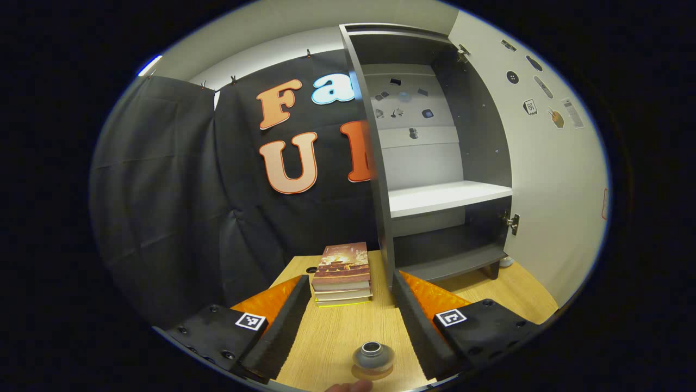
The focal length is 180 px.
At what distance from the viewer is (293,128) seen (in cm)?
79.4

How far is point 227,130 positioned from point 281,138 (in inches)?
15.22

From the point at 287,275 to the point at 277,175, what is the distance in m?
0.556

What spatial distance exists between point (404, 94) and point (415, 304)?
74.0 cm

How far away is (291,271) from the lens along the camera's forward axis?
2.345ft

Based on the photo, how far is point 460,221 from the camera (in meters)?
0.599

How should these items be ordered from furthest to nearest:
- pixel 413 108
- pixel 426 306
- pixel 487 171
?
pixel 413 108 > pixel 487 171 > pixel 426 306

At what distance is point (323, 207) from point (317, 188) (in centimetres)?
10.9

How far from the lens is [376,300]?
0.473 meters

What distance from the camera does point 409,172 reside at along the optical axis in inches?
24.19

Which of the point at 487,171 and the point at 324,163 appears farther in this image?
the point at 324,163

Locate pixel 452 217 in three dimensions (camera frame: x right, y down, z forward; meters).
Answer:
(0.392, 0.082, 0.598)

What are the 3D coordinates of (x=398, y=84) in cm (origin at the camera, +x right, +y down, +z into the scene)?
(19.2, -52.7, 54.7)

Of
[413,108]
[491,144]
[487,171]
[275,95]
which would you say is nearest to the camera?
[491,144]

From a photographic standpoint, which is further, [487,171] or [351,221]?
[351,221]

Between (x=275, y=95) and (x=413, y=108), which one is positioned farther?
(x=275, y=95)

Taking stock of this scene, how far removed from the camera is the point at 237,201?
818 mm

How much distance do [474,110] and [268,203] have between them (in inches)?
41.04

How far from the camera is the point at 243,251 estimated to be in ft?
2.578

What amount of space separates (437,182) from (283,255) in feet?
3.144

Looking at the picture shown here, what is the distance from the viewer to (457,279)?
46.0 cm

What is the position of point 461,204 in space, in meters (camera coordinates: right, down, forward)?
(0.235, 0.015, 0.323)

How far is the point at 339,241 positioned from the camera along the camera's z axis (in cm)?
89.0
